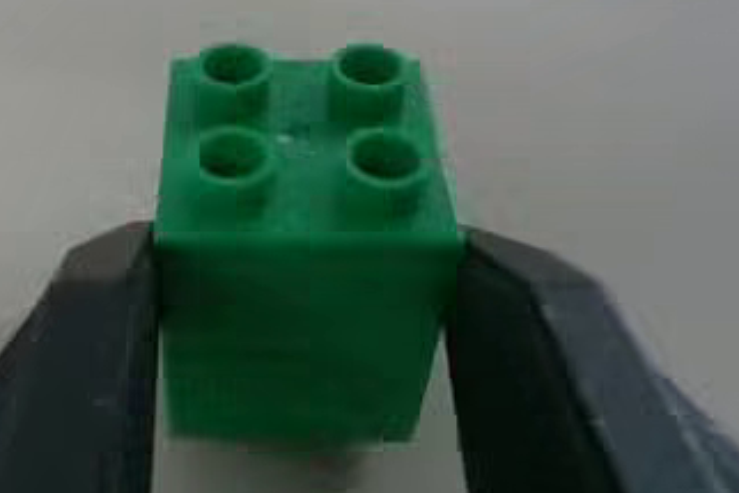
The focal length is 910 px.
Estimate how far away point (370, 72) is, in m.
0.107
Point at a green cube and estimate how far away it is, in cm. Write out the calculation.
Position in the image: (306, 246)
Edge pixels: (157, 247), (460, 247)
Size in pixels = 460 − 157 = 303 px
Real size ≈ 3.0 cm
Distance = focal length × real size / size in pixels = 910 × 3.0 / 303 = 9.0 cm
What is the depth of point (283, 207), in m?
0.094
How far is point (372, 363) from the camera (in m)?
0.103
